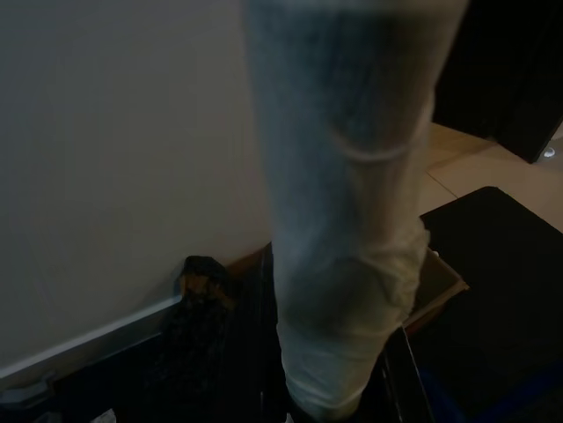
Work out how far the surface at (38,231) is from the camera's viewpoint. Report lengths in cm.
48.4cm.
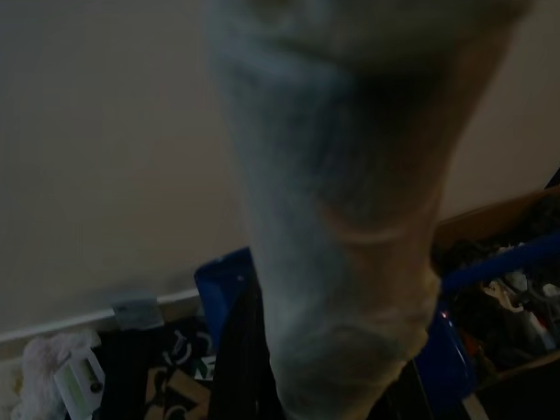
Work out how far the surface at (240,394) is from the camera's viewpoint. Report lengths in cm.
6.4cm.
